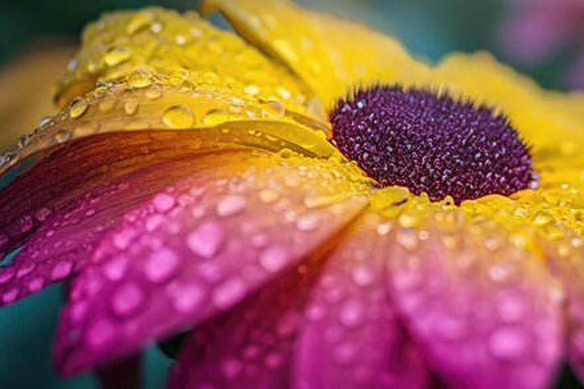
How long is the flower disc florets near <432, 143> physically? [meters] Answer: roughly 0.017 m
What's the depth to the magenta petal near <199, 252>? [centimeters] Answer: roughly 8.7 cm
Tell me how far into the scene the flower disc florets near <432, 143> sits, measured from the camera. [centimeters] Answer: roughly 11.0 cm
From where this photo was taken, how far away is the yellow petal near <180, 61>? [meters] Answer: roughly 0.114 m
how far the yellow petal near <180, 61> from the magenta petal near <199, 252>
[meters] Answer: roughly 0.031 m
